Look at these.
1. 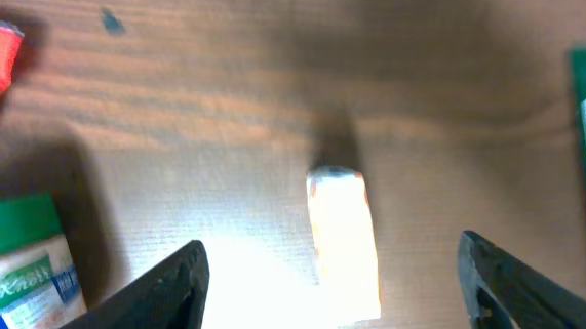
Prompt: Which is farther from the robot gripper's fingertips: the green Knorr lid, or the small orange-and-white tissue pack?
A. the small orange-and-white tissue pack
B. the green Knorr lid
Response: B. the green Knorr lid

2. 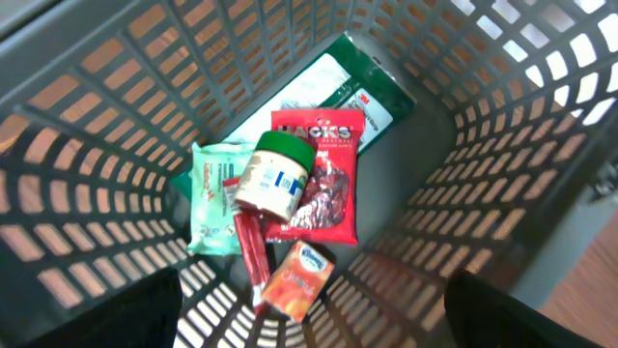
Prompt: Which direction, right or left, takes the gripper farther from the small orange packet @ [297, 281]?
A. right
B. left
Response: A. right

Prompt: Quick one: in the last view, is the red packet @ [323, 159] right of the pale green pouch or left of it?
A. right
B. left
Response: A. right

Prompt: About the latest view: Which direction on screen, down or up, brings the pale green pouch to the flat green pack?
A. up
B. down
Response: A. up

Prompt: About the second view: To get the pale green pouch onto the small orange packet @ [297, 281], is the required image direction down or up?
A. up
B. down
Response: B. down

